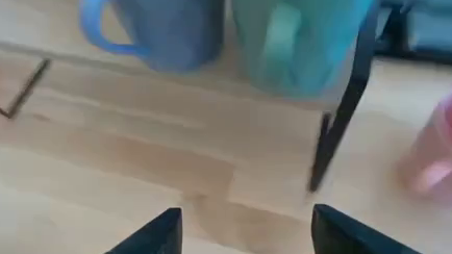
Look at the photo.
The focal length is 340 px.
Does the mug at pixel (169, 7) sit on the left-hand side of the gripper in this picture? Write 1 for yes and 0 for no. 1
Tell me whether the jaws would still fall short of the mug at pixel (169, 7) once pushed 8cm along their axis. Write 1 for yes and 0 for no. 1
by how far is the mug at pixel (169, 7) above or below the gripper axis in the wrist cam image
In centimetres, please. Up by 7.3cm
